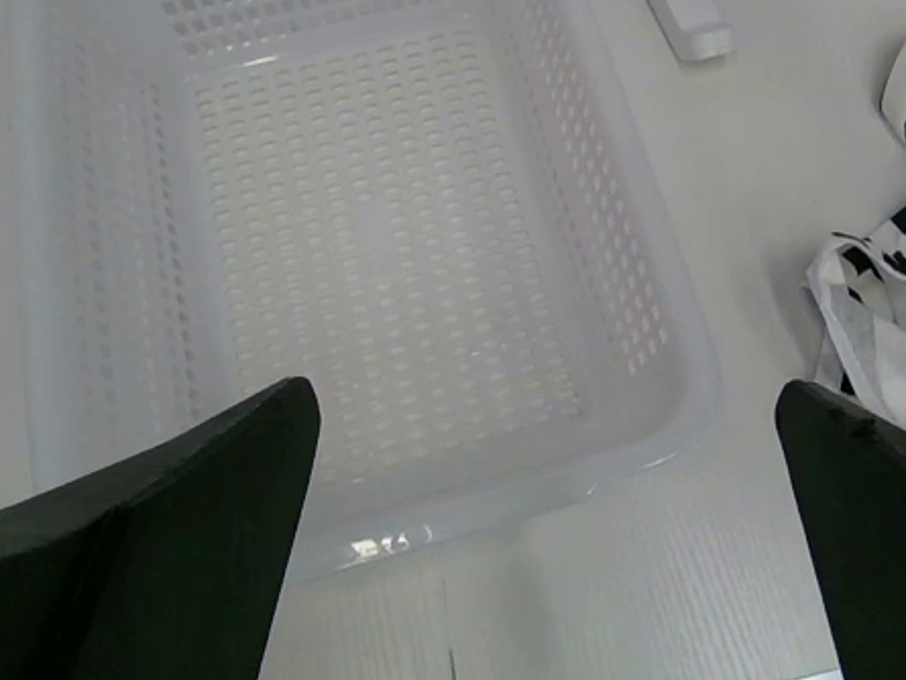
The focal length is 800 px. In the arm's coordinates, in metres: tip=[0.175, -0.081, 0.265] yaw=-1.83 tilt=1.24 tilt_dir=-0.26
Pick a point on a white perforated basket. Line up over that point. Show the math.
White perforated basket: at (328, 143)
Where the gripper would land: (554, 507)
Error right in the picture ≈ -0.134 m
Error up in the picture ≈ 0.218 m
Picture right, in the arm's axes = (cos(yaw), sin(yaw)) = (cos(-1.83), sin(-1.83)) = (-0.256, -0.967)
Picture up, in the arm's axes = (-sin(yaw), cos(yaw)) = (0.967, -0.256)
Move = error right × picture right + error up × picture up = -0.134 × (-0.256, -0.967) + 0.218 × (0.967, -0.256) = (0.245, 0.074) m
Goal = tip + move = (0.175, -0.081) + (0.245, 0.074) = (0.420, -0.007) m
Distance to move = √(0.245² + 0.074²) = 0.256 m
Lined up already (within 0.02 m)? 0.256 ≥ 0.02, so no
